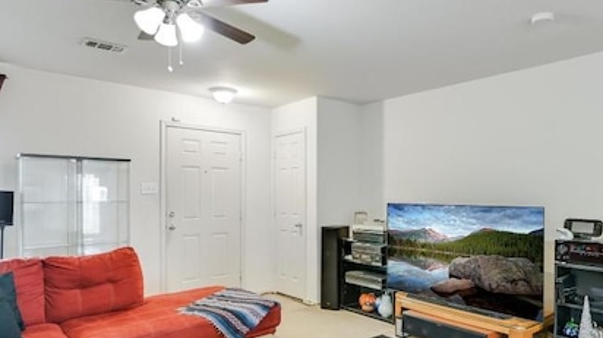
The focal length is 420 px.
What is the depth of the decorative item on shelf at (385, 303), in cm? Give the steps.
Endpoints: (385, 291), (388, 320)
Real size ~ 30.9 cm
Size in the image = sqrt((388 - 385)**2 + (320 - 291)**2) = 29 px
Distance = focal length * real size / size in the image = 420 * 30.9 / 29 = 447.5 cm
